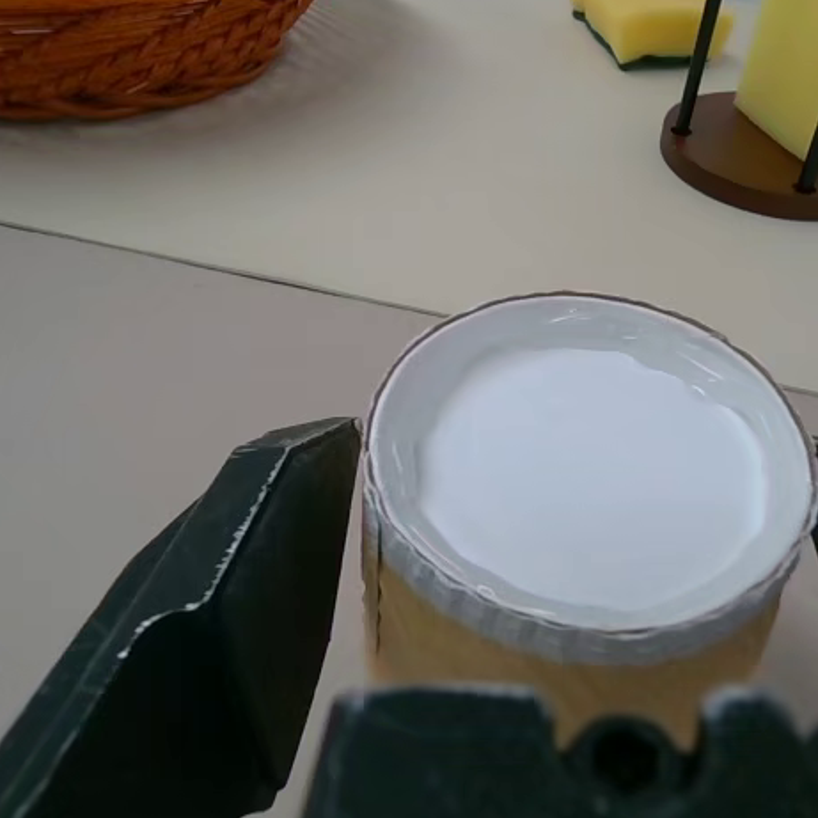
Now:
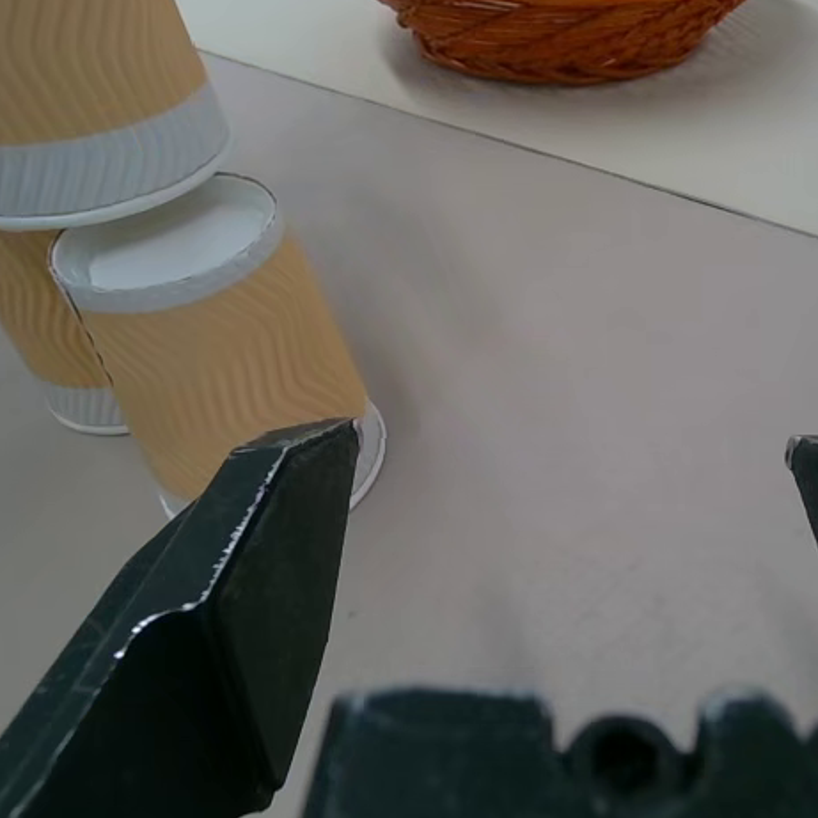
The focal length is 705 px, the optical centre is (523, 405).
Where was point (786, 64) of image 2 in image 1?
[385, 76]
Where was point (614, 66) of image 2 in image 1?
[150, 91]
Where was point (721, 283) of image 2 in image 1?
[303, 409]
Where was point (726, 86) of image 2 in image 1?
[312, 107]
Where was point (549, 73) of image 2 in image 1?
[49, 105]
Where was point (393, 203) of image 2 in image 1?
out of view
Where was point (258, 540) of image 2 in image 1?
on the gripper
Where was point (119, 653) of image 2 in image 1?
on the gripper
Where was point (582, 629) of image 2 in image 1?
out of view
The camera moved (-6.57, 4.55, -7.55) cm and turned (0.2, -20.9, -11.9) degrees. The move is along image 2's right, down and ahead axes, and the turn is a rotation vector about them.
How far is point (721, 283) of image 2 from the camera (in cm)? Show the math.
In image 1: (303, 409)
Lens distortion: small
With the camera's turn undone = (303, 409) rotated by (-0.2, 20.9, 11.9) degrees = (569, 394)
Shift in x = 569 - 721 = -152 px
Pixels from centre = 569 - 523 = 46 px
Depth = (focal length * move right - pixels from centre * move ahead) / shift = (705 * (-6.57) - 46 * (-7.55)) / (-152) = (-4631.85 - (-347.3)) / (-152) = -4284.55 / (-152) = 28.2 cm
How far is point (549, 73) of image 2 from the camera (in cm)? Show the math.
In image 1: (49, 105)
Lens distortion: small
With the camera's turn undone = (49, 105) rotated by (-0.2, 20.9, 11.9) degrees = (417, 94)
Shift in x = 417 - 549 = -132 px
Pixels from centre = 417 - 523 = -106 px
Depth = (focal length * move right - pixels from centre * move ahead) / shift = (705 * (-6.57) - (-106) * (-7.55)) / (-132) = (-4631.85 - 800.3) / (-132) = -5432.15 / (-132) = 41.2 cm
